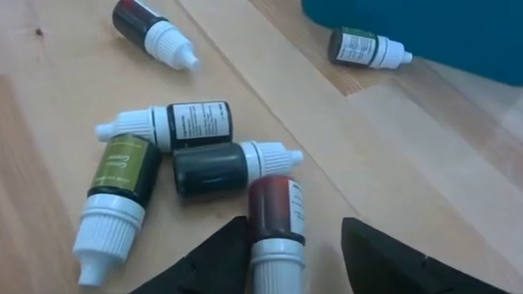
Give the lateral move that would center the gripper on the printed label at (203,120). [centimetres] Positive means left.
3.2
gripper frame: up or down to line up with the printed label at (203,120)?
up
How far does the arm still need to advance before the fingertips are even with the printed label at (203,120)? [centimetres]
1.6
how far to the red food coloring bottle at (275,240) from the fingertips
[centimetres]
1.9
